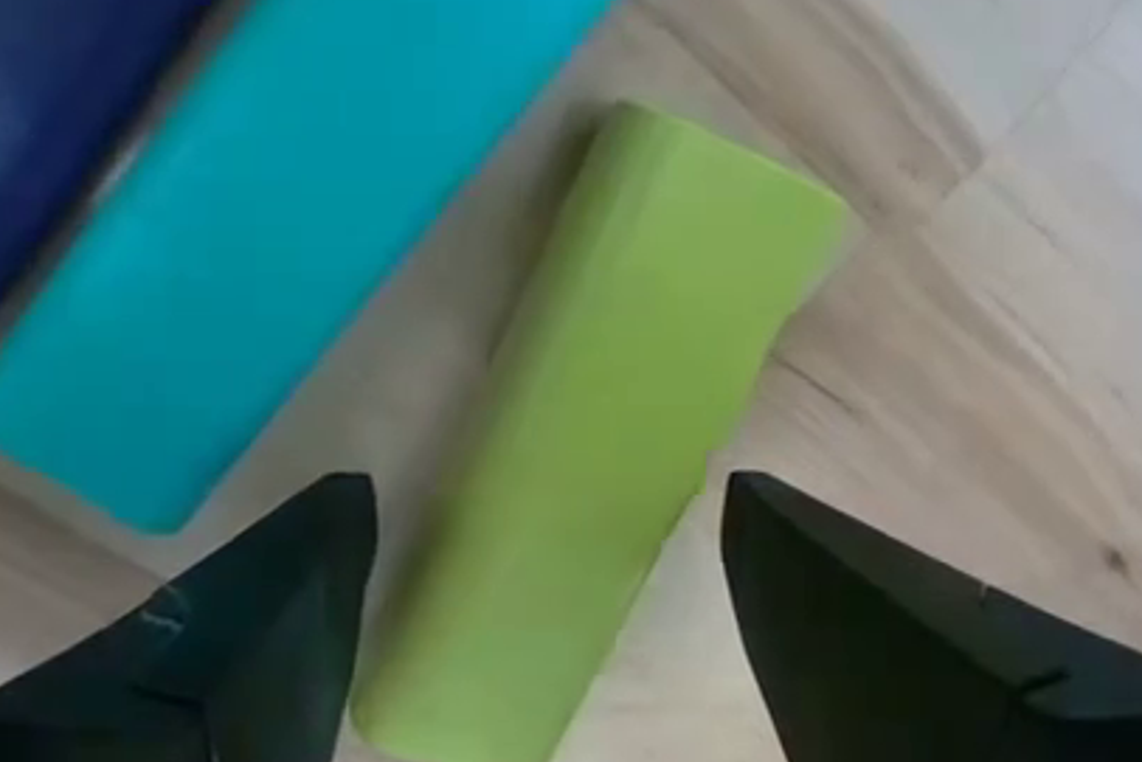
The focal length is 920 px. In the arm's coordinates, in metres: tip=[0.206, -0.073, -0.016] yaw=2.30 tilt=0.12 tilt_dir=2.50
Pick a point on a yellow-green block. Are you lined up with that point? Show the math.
Yellow-green block: at (608, 428)
Spot straight below the gripper: (565, 522)
Error right in the picture: about 0.003 m
Error up in the picture: about 0.015 m
Picture right, in the arm's axes = (cos(yaw), sin(yaw)) = (cos(2.30), sin(2.30)) = (-0.666, 0.746)
Picture up, in the arm's axes = (-sin(yaw), cos(yaw)) = (-0.746, -0.666)
Move = error right * picture right + error up * picture up = 0.003 * (-0.666, 0.746) + 0.015 * (-0.746, -0.666) = (-0.013, -0.008) m
Target = tip + move = (0.206, -0.073) + (-0.013, -0.008) = (0.193, -0.081) m
Length of the move = sqrt((-0.013)^2 + (-0.008)^2) = 0.015 m
Lined up (within 0.02 m)? 0.015 < 0.02, so yes
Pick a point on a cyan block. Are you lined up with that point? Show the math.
Cyan block: at (319, 175)
Spot straight below the gripper: (565, 522)
Error right in the picture: about -0.026 m
Error up in the picture: about 0.042 m
Picture right, in the arm's axes = (cos(yaw), sin(yaw)) = (cos(2.30), sin(2.30)) = (-0.666, 0.746)
Picture up, in the arm's axes = (-sin(yaw), cos(yaw)) = (-0.746, -0.666)
Move = error right * picture right + error up * picture up = -0.026 * (-0.666, 0.746) + 0.042 * (-0.746, -0.666) = (-0.014, -0.047) m
Target = tip + move = (0.206, -0.073) + (-0.014, -0.047) = (0.192, -0.120) m
Length of the move = sqrt((-0.014)^2 + (-0.047)^2) = 0.049 m
Lined up (within 0.02 m)? 0.049 >= 0.02, so no
